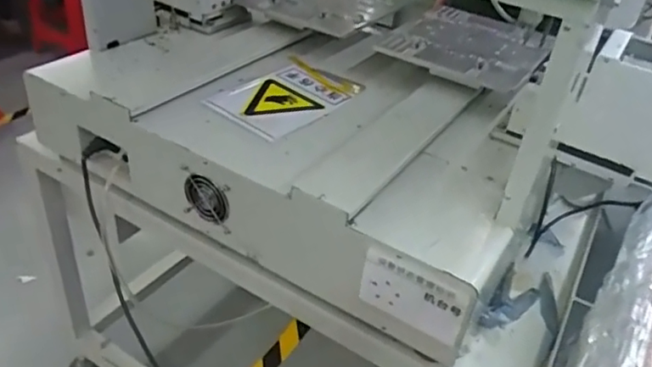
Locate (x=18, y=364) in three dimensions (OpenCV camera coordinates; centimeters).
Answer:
(-92.4, 54.6, 172.8)

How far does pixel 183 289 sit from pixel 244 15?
839 millimetres

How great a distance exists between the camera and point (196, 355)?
4.674ft

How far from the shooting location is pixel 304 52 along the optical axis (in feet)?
3.35

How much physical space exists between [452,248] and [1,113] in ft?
7.61

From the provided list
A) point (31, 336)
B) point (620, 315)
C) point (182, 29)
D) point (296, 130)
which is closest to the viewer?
point (620, 315)

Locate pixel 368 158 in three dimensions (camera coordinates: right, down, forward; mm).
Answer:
(54, -31, 715)

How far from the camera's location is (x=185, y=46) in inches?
40.51

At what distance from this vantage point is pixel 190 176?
751 millimetres

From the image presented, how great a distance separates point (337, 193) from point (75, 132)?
0.46m

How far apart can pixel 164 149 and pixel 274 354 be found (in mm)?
867

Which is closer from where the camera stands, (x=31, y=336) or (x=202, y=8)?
(x=202, y=8)

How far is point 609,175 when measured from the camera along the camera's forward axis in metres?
0.75

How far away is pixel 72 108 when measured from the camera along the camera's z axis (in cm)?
84.8

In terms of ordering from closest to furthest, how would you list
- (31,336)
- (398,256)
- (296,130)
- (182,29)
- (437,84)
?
(398,256), (296,130), (437,84), (182,29), (31,336)

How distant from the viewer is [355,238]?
2.064ft

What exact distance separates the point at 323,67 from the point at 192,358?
0.84m

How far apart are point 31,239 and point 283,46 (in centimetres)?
108.5

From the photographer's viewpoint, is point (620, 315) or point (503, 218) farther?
point (503, 218)

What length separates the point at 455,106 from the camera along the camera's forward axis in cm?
87.9

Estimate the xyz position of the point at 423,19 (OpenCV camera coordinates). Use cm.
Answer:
(17.9, -30.4, 104.3)

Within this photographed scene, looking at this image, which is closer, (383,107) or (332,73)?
(383,107)

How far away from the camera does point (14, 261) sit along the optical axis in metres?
1.66
